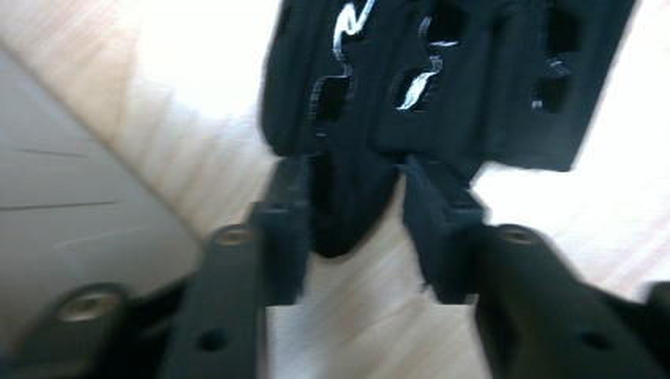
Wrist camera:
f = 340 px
Estimate the distance from the camera to the tub @ <71, 213>.
1) 13.0cm
2) 4.0cm
3) 7.2cm
3

i need the depth for the glove @ <441, 87>
1) 8.7cm
2) 14.7cm
1

Please report the distance between the lens and the point at <599, 16>.
1) 17.0cm
2) 8.3cm
2

Give the depth of the point at <615, 103> relative to the camera.
1) 35.7cm
2) 66.4cm
3) 19.2cm
4) 10.3cm
4

Checking: how far is the glove @ <441, 87> from the tub @ <71, 213>?
1) 9.0cm
2) 15.5cm
3) 5.2cm
4) 26.7cm
1

